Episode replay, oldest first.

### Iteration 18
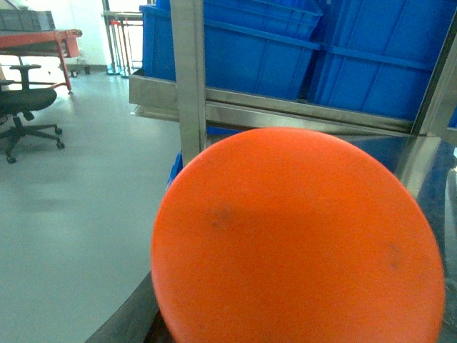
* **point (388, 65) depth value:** 29 in
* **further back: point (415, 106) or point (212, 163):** Point (415, 106)
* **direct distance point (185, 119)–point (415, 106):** 25 in

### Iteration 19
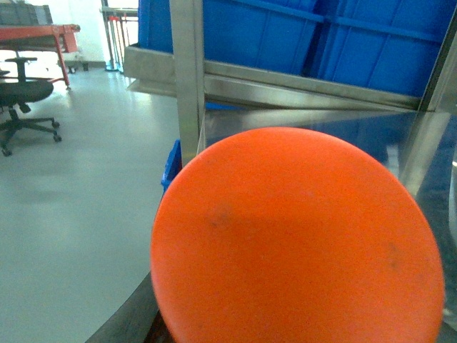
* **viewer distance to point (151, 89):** 28 in
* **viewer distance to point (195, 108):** 27 in

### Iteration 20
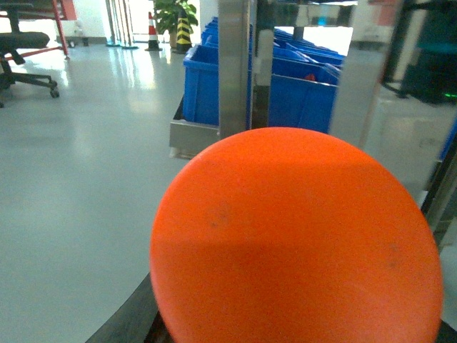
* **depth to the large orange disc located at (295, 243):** 3 in
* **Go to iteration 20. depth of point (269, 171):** 3 in

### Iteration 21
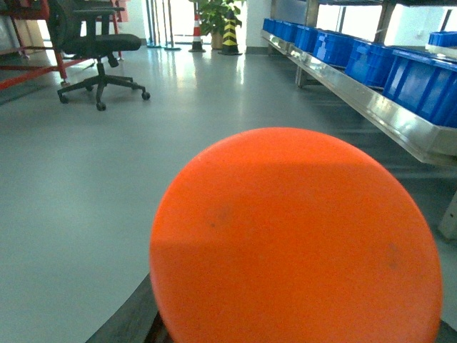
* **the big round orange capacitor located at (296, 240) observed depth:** 3 in
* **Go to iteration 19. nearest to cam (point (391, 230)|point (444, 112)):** Point (391, 230)
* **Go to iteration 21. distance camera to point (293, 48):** 88 in
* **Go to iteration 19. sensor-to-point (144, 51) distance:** 26 in
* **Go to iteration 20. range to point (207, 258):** 3 in
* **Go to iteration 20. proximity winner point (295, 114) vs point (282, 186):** Point (282, 186)
